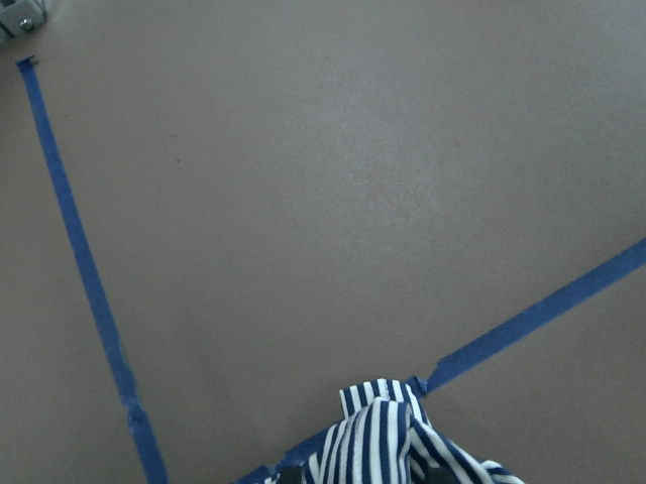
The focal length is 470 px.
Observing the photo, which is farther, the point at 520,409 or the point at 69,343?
the point at 69,343

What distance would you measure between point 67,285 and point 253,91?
165 millimetres

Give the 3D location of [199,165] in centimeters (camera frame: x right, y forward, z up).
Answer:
(-7.7, 28.8, 4.6)

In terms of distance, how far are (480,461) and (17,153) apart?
0.338 m

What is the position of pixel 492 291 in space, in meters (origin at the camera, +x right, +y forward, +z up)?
(0.081, 0.225, -0.025)

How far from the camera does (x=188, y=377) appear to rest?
0.232 metres

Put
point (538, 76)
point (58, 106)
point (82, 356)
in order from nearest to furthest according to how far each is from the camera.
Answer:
point (82, 356)
point (538, 76)
point (58, 106)

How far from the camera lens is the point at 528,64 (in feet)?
0.914

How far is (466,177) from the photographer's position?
0.253 m

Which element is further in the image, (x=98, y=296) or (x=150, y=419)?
(x=98, y=296)

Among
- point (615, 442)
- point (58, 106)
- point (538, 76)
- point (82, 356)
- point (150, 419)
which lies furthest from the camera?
point (58, 106)

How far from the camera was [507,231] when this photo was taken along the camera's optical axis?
0.776ft

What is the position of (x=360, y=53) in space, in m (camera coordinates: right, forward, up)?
(0.024, 0.305, 0.122)

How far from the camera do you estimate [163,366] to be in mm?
237

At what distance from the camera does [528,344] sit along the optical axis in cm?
21.2

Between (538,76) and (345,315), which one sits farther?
(538,76)

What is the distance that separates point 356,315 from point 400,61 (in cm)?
16.8

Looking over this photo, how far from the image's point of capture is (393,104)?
28.3cm

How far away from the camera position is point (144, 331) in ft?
0.809

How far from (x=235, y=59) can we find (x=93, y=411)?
23.5cm

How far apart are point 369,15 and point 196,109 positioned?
0.134 m

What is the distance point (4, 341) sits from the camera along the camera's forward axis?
0.847 feet

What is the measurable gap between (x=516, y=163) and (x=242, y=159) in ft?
0.515
